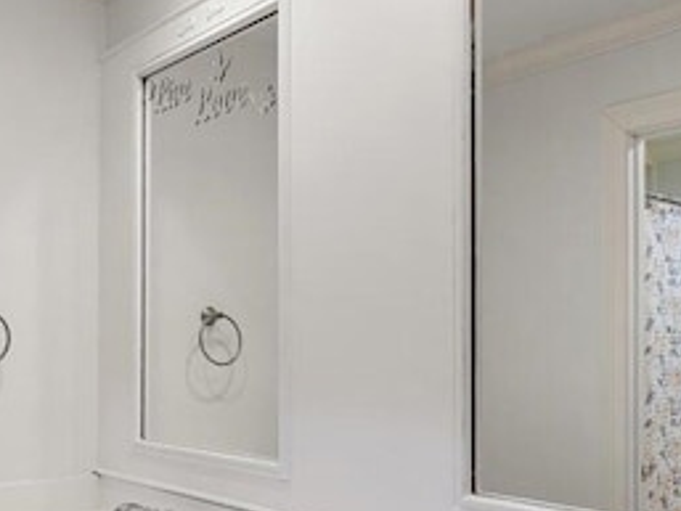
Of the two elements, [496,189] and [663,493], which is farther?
[496,189]

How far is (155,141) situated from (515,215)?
50.1 inches

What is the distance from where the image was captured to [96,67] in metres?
2.55

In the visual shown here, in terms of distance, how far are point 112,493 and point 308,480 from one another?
36.3 inches

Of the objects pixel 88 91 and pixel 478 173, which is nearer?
pixel 478 173

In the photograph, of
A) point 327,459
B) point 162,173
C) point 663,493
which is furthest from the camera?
point 162,173

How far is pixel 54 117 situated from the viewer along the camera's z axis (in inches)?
96.5

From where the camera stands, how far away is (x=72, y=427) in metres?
2.37

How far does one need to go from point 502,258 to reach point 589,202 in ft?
0.55

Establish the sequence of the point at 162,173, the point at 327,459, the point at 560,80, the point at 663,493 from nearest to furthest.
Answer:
the point at 663,493
the point at 560,80
the point at 327,459
the point at 162,173

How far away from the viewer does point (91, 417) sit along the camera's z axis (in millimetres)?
2414

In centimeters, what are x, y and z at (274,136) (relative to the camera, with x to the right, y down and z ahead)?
(-14, -26, 187)

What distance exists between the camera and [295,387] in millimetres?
1711

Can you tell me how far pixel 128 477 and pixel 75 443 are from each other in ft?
0.76

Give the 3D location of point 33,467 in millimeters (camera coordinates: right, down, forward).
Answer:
(-859, 598, 2287)

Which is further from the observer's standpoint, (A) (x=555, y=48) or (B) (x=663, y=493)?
(A) (x=555, y=48)

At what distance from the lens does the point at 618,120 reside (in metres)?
1.28

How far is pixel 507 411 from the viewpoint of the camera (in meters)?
1.32

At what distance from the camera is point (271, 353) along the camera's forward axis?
5.97ft

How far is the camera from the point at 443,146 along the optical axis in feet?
4.71

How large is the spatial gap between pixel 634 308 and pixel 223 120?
3.95ft

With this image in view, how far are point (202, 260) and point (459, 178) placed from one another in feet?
3.05

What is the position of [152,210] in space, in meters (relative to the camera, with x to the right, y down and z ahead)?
(-0.52, -0.12, 2.31)
